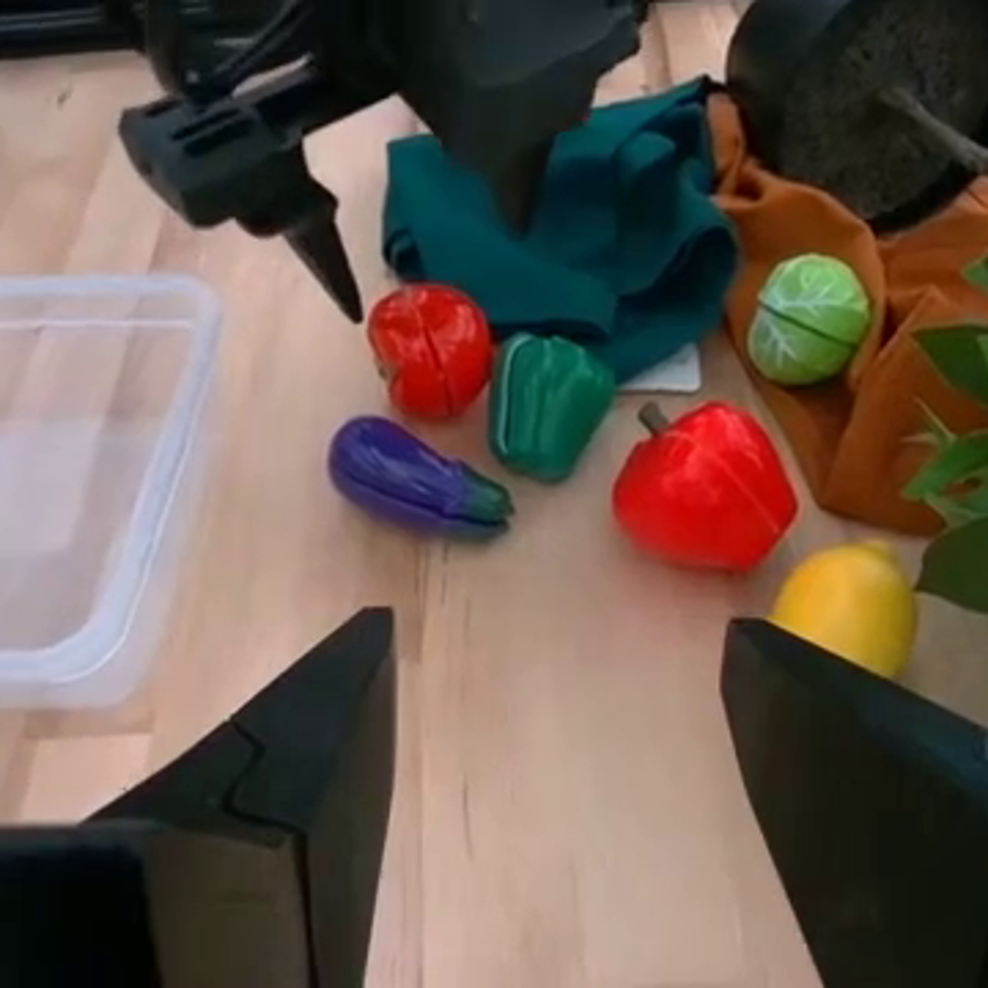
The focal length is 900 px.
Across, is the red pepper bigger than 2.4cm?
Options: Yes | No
Yes
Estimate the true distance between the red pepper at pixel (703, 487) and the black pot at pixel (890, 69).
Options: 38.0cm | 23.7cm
23.7cm
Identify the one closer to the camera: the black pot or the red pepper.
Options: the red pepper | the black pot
the red pepper
